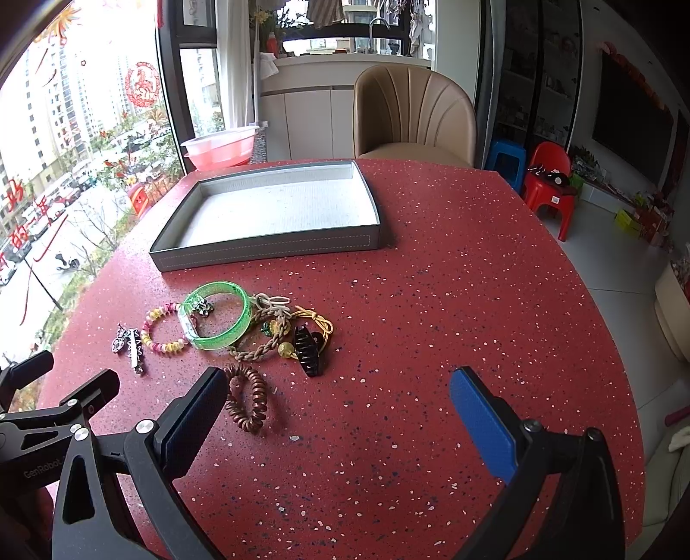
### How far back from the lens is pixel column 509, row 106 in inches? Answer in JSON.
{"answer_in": 50.6}

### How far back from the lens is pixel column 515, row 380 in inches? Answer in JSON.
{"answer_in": 7.7}

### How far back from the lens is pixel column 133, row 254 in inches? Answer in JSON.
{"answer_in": 13.2}

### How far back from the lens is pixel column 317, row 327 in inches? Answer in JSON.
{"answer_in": 9.5}

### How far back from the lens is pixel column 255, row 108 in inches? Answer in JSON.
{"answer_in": 50.7}

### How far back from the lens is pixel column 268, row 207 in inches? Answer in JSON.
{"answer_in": 15.1}

